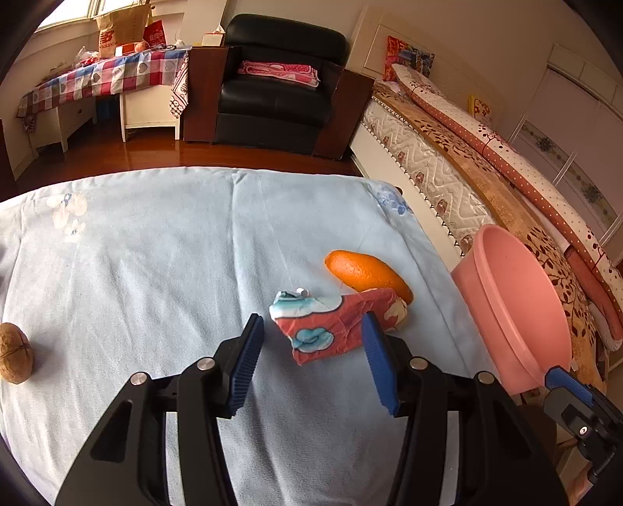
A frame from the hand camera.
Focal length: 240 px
**Question:** Where along the depth axis is the point at [328, 407], counting from the camera?
**Answer:** The depth is 0.111 meters.

**Question:** Find the depth of the point at [393, 63].
**Answer:** Maybe 1.197 meters.

**Question:** Does the point at [156, 191] sit beyond the 0.3 meters mark from the camera?
**Answer:** No

**Question:** Report the point-to-point distance between the point at [393, 63] and the point at [226, 141].
**Answer:** My estimate is 1.270 meters.

**Question:** Which of the point at [341, 324] and the point at [200, 197] is at the front, depth-wise?
**Answer:** The point at [341, 324], by the look of it.

**Question:** Roughly how far is the point at [200, 197] from the point at [341, 324] in the actual scene?
**Answer:** 0.136 meters

